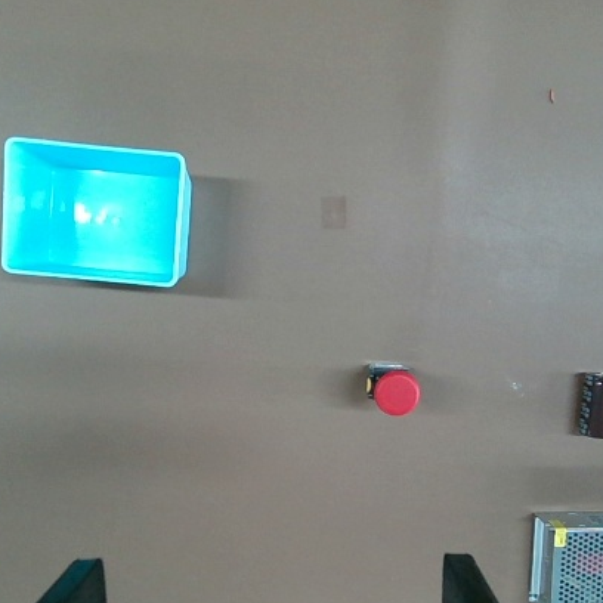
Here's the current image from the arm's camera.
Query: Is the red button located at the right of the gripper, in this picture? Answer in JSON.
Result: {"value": true}
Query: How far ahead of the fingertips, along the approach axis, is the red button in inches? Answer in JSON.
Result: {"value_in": 13}
